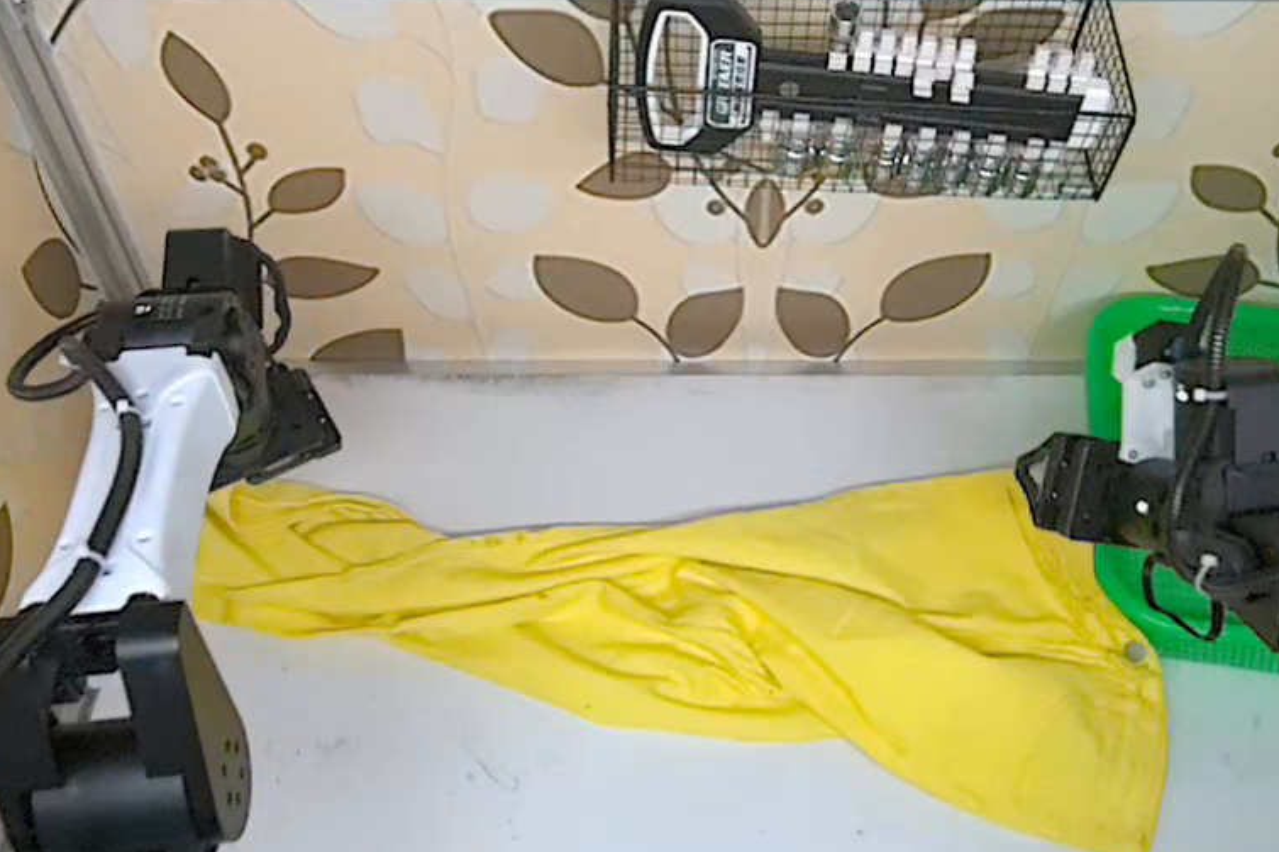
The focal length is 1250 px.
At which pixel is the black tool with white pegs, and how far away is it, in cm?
(708, 77), 85.8 cm
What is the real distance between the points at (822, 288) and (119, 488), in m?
0.762
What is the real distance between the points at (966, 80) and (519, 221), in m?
0.456
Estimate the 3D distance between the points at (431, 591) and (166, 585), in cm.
47.3
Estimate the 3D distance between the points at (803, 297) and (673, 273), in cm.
12.8
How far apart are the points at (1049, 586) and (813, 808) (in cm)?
27.0
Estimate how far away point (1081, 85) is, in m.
0.841
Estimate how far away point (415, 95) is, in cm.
103.0
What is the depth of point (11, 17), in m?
0.951
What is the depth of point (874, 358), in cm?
124.0
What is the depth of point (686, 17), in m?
0.821
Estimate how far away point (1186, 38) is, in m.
0.993
